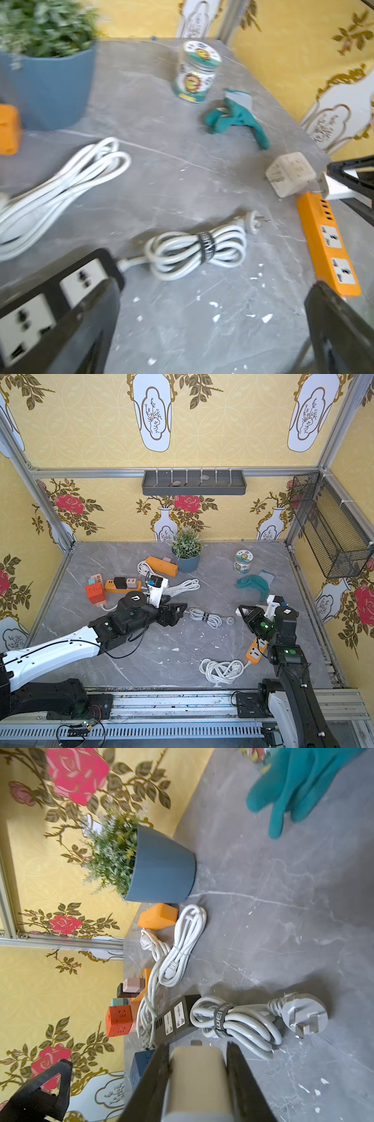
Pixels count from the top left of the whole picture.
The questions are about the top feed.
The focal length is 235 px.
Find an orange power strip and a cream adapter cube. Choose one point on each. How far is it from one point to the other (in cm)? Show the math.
Orange power strip: at (333, 244), depth ≈ 37.5 cm
Cream adapter cube: at (289, 174), depth ≈ 40.0 cm
Gap in the image plane ≈ 12.0 cm
Depth gap = 40.0 - 37.5 = 2.5 cm
Distance = sqrt(gap in the image plane^2 + depth gap^2) = sqrt(12.0^2 + 2.5^2) = 12.3 cm
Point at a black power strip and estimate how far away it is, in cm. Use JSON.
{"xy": [27, 319], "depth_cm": 19.6}
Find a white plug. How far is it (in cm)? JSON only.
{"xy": [338, 189], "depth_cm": 24.2}
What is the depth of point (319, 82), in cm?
61.8
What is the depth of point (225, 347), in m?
0.27
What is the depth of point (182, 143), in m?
0.42
